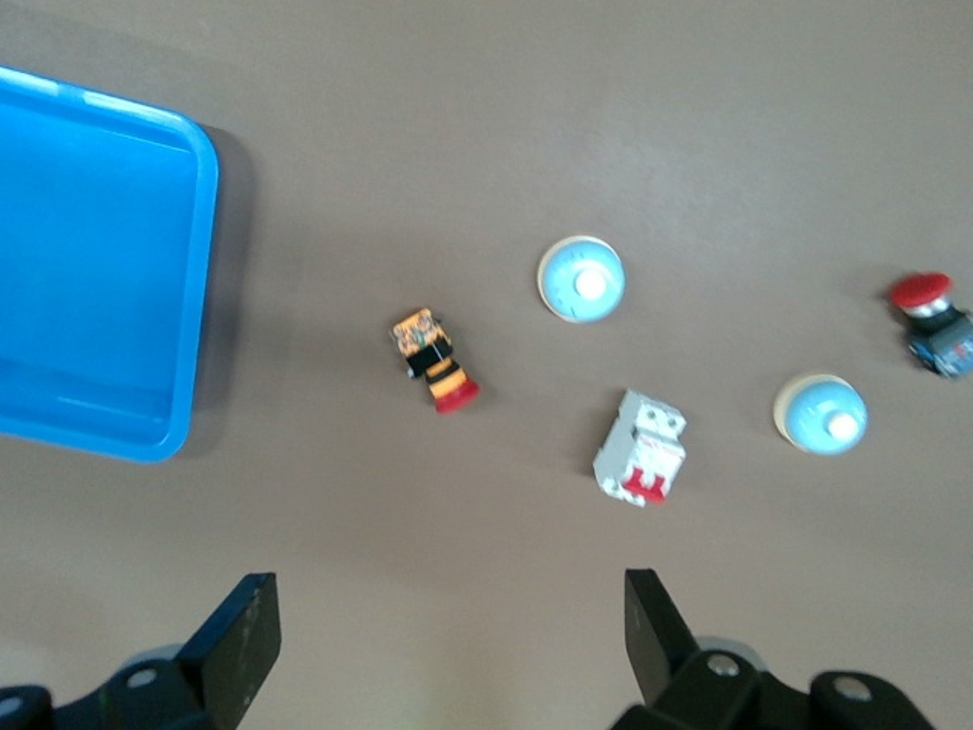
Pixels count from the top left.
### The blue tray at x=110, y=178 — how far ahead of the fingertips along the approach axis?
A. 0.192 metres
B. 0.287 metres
B

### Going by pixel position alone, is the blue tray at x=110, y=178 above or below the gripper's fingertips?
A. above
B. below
A

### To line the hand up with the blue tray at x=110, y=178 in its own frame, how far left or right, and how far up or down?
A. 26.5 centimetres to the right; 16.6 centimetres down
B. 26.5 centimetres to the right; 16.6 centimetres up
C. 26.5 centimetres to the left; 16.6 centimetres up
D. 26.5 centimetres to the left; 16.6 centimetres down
C

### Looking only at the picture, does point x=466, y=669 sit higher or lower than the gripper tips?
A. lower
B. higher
A

